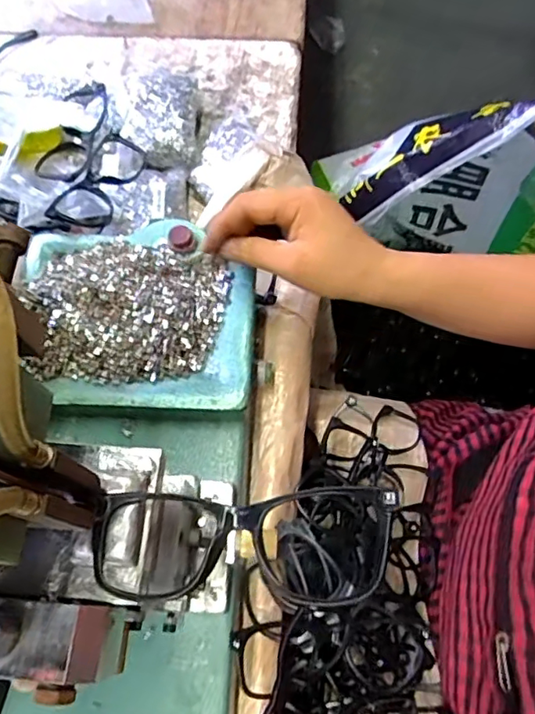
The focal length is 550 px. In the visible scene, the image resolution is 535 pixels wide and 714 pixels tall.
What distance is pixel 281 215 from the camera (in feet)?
1.29

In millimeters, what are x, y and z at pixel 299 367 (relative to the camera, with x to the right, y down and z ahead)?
(29, 10, 497)

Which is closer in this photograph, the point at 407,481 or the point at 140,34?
the point at 407,481

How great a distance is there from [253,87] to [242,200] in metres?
0.39

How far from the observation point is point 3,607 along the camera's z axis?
24.3 cm

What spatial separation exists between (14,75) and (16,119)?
6.04 inches

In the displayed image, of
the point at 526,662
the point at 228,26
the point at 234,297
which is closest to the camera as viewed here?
the point at 526,662

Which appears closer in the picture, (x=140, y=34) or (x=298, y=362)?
(x=298, y=362)

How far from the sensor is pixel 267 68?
731 millimetres

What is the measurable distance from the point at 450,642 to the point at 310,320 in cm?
28.1

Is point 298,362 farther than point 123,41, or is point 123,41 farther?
point 123,41

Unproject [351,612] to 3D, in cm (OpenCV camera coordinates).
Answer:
(6.0, 18.3, 39.5)

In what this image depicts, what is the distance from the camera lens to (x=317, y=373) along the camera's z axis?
82.4 centimetres

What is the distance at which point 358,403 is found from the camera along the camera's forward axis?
61.6 centimetres

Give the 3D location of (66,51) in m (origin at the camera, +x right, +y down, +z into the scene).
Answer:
(-0.270, -0.409, 0.738)

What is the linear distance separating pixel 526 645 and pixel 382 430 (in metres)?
0.30

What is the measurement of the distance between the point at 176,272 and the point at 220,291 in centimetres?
4.0

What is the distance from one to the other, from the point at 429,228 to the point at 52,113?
23.79 inches

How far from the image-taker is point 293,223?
0.38m

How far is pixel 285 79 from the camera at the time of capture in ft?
2.33

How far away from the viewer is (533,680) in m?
0.27

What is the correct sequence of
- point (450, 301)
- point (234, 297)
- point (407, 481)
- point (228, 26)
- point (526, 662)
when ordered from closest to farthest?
point (526, 662), point (450, 301), point (234, 297), point (407, 481), point (228, 26)

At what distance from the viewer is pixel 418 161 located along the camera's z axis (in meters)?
0.59
